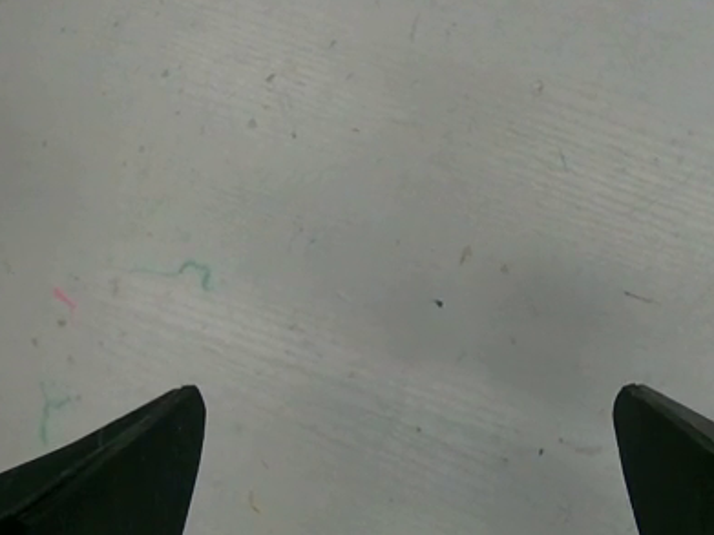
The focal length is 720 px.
[INFO] point (39,327) camera range (centimeters): 31.1
[INFO] deeper object, point (614,39) vs point (105,386): point (105,386)
[INFO] nearest to cam (point (687,59)|point (161,214)): point (687,59)
[INFO] camera-to-point (450,349) distance (centimeters): 26.6
[INFO] measured depth of point (545,336) (centimeters): 25.6
[INFO] point-to-point distance point (39,327)–point (687,59) (centimeters): 27.5
